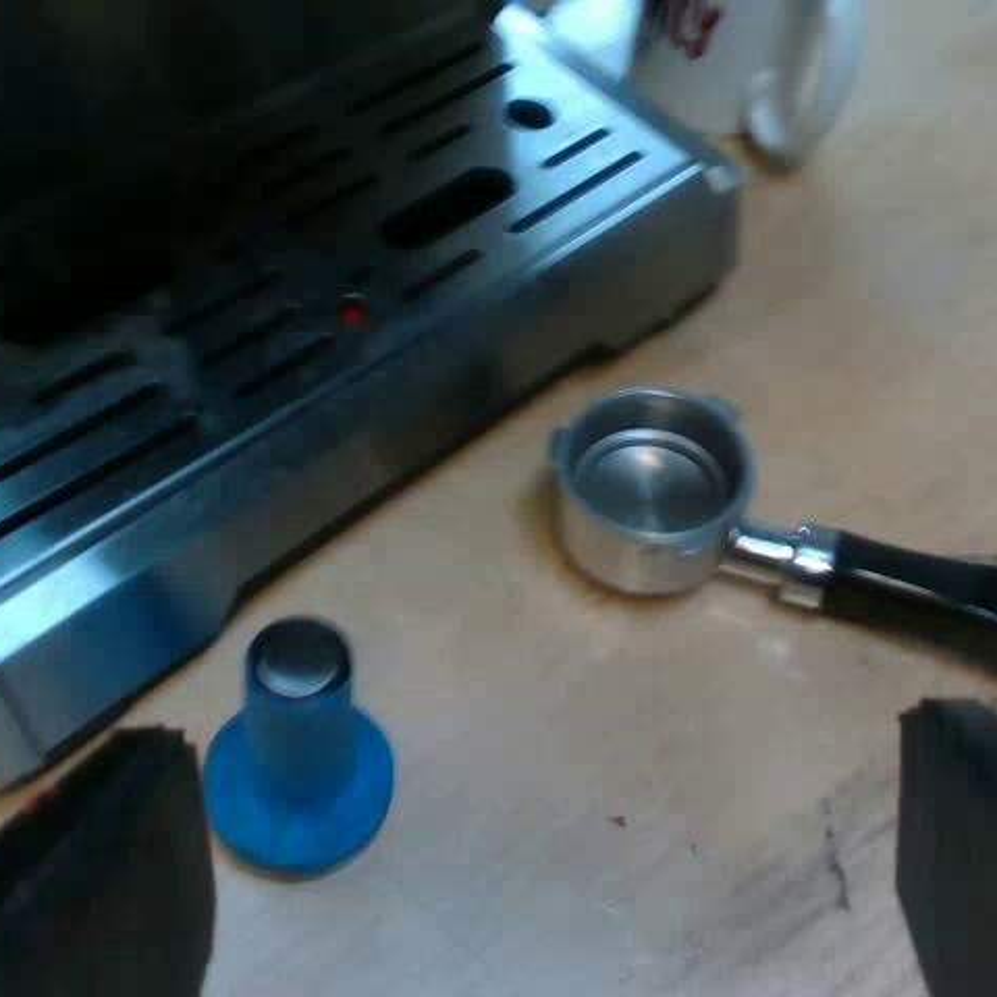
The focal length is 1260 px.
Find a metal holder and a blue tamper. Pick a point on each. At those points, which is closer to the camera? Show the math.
Metal holder: at (653, 489), depth ≈ 39.8 cm
Blue tamper: at (298, 748), depth ≈ 29.8 cm
Depths: 29.8 < 39.8
Closer to the camera: blue tamper
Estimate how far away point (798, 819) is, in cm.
35.9
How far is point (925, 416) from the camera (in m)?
0.46
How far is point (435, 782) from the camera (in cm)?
35.2
